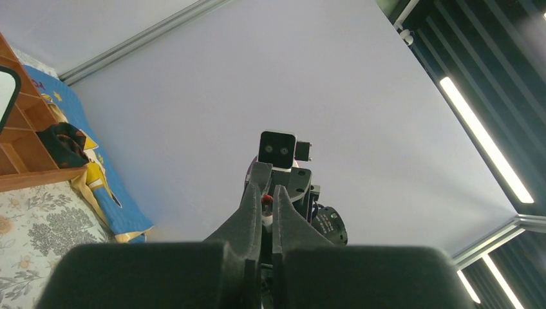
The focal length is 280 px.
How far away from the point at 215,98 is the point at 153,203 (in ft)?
1.175

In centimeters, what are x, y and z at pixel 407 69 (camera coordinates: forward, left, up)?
(82.7, -40.0, 26.4)

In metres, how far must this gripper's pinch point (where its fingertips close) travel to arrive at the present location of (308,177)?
0.136

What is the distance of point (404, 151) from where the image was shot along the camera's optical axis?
0.804 m

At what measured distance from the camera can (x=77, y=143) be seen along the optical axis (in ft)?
1.837

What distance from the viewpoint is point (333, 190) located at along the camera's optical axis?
0.797m

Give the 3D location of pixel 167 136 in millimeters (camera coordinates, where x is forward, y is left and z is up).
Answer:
(821, 318, 64)

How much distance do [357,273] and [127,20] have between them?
0.940 meters

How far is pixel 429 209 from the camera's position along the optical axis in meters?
0.785

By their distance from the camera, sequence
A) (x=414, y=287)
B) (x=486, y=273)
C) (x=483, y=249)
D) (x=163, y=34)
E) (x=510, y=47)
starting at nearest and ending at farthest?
(x=414, y=287), (x=483, y=249), (x=163, y=34), (x=510, y=47), (x=486, y=273)

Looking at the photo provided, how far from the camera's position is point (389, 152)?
805 mm

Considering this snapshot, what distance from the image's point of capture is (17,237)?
1.346ft

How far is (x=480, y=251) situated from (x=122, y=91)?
112.5 centimetres

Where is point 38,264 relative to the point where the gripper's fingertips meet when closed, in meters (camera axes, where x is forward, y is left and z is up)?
(0.269, 0.357, -0.145)

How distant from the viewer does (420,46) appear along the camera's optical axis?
2326 mm

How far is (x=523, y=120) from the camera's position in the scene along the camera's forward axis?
1.834m

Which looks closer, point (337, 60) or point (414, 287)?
point (414, 287)

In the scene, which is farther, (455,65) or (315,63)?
(455,65)

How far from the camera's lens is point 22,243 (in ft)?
1.349

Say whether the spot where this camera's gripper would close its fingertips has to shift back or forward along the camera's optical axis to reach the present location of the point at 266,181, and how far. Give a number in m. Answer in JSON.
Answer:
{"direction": "forward", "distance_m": 0.120}

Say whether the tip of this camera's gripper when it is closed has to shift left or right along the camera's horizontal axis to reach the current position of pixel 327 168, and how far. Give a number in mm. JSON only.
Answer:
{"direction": "right", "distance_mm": 157}

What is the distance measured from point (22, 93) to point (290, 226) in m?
0.660

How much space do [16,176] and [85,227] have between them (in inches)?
7.32

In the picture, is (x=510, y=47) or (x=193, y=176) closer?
(x=193, y=176)

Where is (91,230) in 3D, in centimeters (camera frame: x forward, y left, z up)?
(56.4, 37.5, -14.9)

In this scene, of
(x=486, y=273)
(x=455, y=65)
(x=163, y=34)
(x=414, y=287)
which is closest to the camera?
(x=414, y=287)

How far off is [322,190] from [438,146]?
1.188 ft
